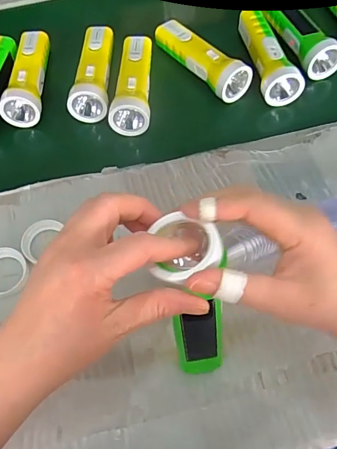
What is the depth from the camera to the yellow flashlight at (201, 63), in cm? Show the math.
Edges: (161, 24), (246, 91)
Physical size parallel to the image plane: about 14.8 cm
Apparent size = sqrt((246 - 161)^2 + (91 - 24)^2) = 108 px
Focal length: about 410 px
Distance = focal length * physical size / apparent size = 410 * 14.8 / 108 = 56.2 cm
